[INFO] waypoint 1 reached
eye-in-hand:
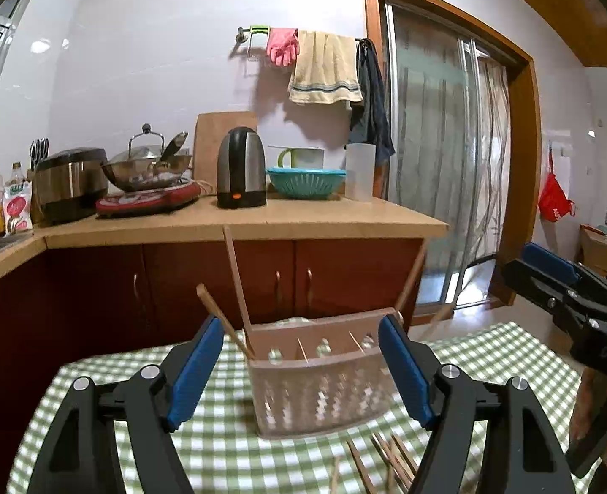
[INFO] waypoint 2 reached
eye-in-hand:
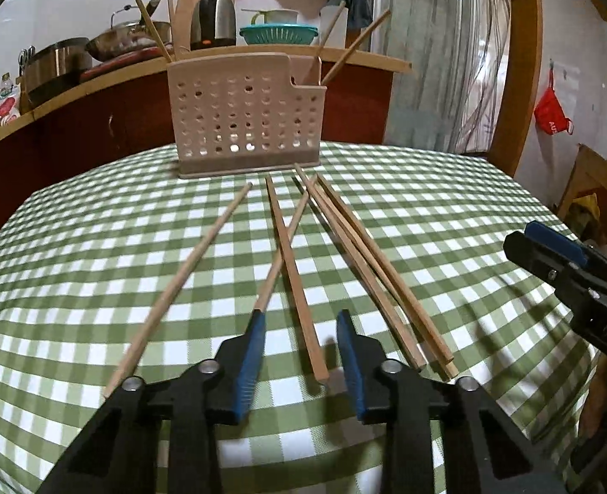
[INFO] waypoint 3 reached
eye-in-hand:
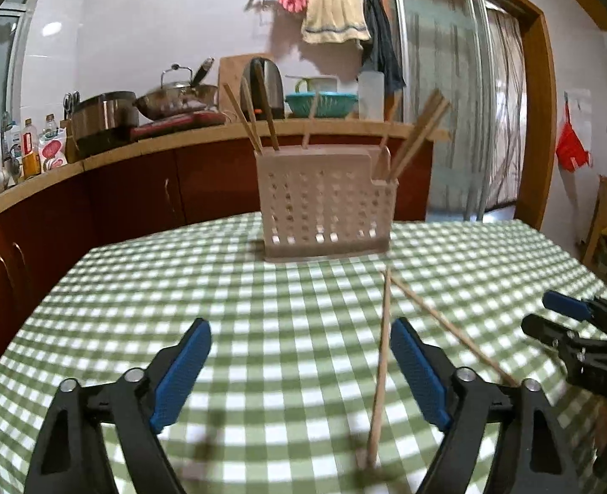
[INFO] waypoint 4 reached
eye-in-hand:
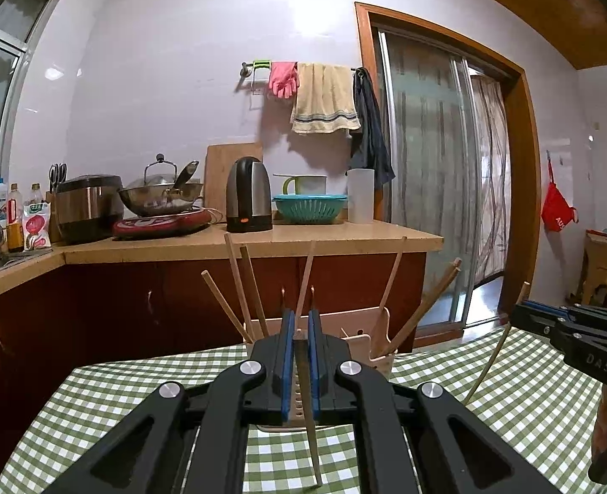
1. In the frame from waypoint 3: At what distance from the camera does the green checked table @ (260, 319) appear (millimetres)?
250 mm
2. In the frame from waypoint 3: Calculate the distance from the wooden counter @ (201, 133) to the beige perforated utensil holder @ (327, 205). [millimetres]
462 mm
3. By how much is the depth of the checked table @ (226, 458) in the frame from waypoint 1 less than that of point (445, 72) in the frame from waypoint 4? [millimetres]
1111 mm
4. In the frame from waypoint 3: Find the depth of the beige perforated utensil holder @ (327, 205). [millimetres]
316 mm
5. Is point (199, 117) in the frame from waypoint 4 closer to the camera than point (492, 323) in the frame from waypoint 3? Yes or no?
no
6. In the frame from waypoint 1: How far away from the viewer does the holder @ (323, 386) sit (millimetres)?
233 mm
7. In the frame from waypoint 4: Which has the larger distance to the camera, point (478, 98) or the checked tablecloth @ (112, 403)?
point (478, 98)
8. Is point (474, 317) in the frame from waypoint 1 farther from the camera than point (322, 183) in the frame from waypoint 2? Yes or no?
yes
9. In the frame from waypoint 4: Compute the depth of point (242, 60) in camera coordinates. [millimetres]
1005 mm
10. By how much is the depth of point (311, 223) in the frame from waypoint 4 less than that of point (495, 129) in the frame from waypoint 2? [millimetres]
589 mm
